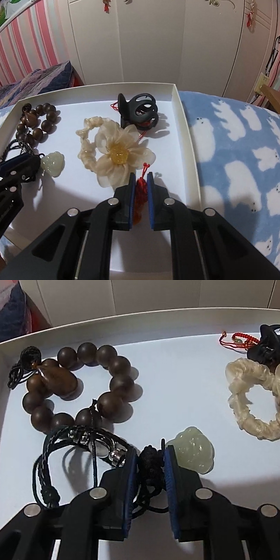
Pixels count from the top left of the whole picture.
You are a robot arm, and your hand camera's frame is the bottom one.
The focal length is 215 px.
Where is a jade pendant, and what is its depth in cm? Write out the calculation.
Position in the image: (192, 453)
Edges: (180, 431), (207, 473)
Apparent size = sqrt((207 - 180)**2 + (473 - 431)**2) = 50 px
Actual size ~ 3.4 cm
Distance from the camera = focal length * actual size / apparent size = 215 * 3.4 / 50 = 14.6 cm
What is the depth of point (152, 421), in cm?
15.9
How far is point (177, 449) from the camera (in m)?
0.136
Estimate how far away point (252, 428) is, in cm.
14.4
